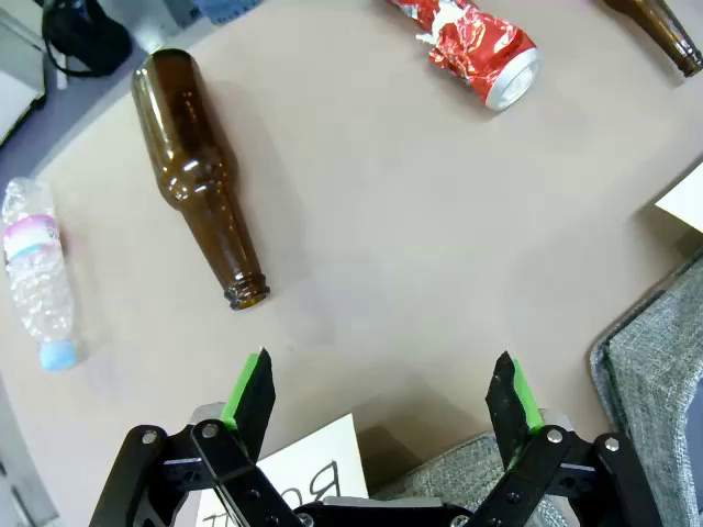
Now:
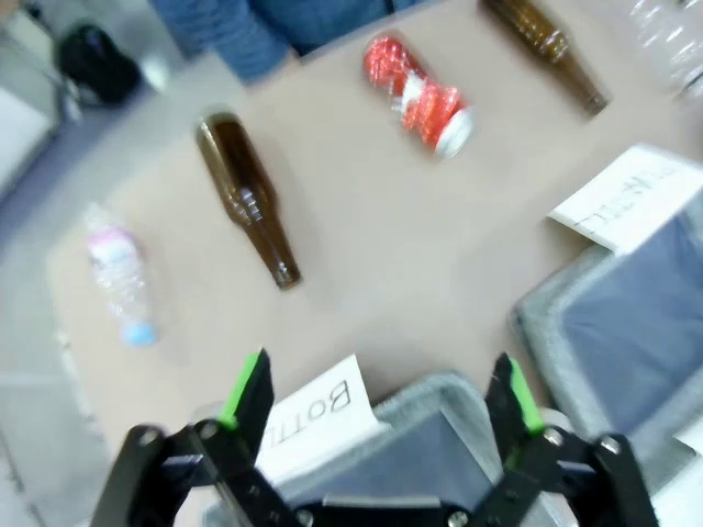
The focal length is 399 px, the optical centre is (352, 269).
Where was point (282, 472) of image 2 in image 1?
out of view
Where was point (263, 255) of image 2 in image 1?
[208, 254]
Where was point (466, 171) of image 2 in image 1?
[527, 137]
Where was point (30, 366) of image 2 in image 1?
hidden
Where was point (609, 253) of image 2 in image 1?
out of view
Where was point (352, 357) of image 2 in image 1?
[346, 417]
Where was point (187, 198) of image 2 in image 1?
[122, 169]
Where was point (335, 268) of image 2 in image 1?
[323, 278]
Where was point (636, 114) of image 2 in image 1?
out of view
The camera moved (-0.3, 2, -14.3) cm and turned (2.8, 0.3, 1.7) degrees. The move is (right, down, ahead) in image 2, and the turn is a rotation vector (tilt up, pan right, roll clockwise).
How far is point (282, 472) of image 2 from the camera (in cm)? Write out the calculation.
Match in image 1: out of view, so can't triangulate
Estimated depth ≈ 29.7 cm
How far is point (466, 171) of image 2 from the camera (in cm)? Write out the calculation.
Match in image 1: (527, 137)
Lens distortion: too large to triangulate
Estimated depth ≈ 38.5 cm
